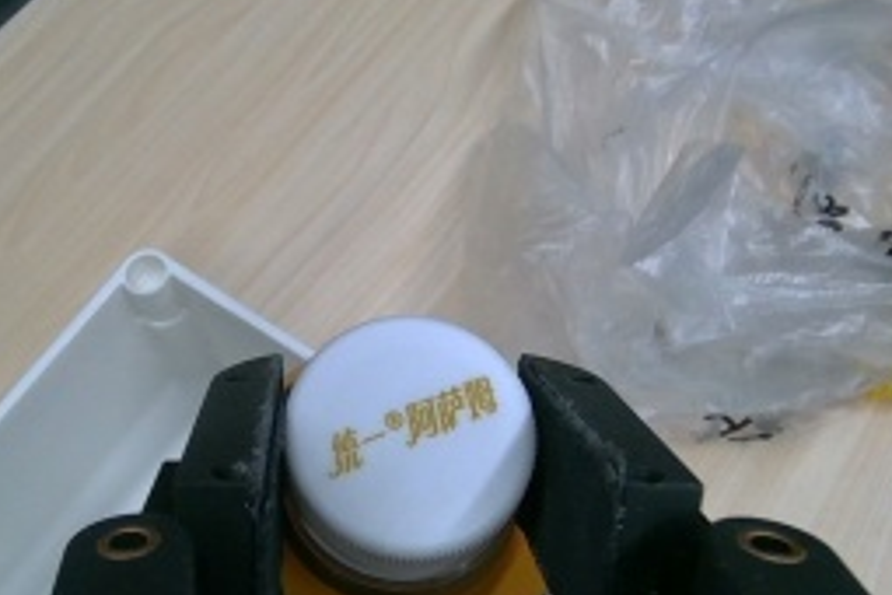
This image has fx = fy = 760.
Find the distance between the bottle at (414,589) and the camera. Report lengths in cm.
About 9.3 centimetres.

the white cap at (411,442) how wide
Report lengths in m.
About 0.029 metres.

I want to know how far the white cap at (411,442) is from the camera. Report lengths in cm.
About 8.9 centimetres.

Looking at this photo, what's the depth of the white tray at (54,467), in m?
About 0.310 metres.

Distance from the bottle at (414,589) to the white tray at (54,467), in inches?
About 9.9 inches.

